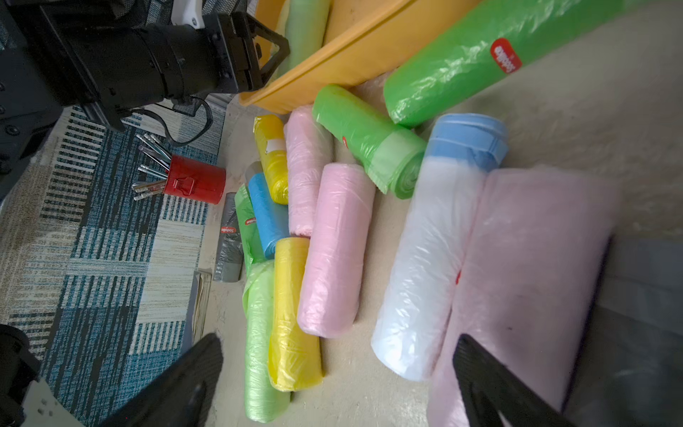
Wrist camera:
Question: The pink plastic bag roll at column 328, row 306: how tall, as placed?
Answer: 0.05m.

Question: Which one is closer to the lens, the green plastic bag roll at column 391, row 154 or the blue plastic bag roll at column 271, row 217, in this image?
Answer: The green plastic bag roll.

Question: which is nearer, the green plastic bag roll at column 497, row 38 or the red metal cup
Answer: The green plastic bag roll.

